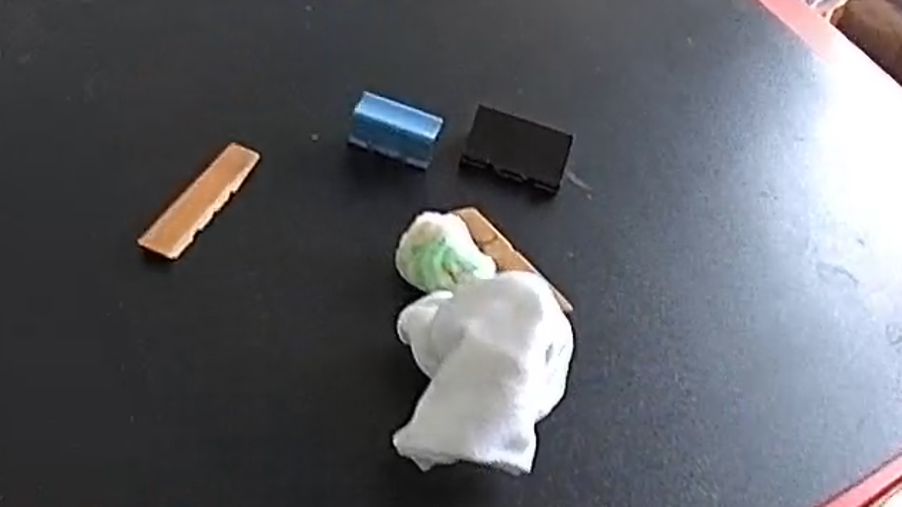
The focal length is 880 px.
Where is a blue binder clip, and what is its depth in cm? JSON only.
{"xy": [398, 128], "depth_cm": 30.9}
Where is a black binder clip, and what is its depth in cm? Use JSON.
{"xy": [519, 147], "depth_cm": 32.6}
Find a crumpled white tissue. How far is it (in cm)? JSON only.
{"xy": [483, 375], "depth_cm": 21.9}
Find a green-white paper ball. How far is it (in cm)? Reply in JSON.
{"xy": [441, 254], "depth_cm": 27.6}
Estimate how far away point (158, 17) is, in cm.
36.2
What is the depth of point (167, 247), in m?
0.277
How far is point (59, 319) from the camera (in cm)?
25.8
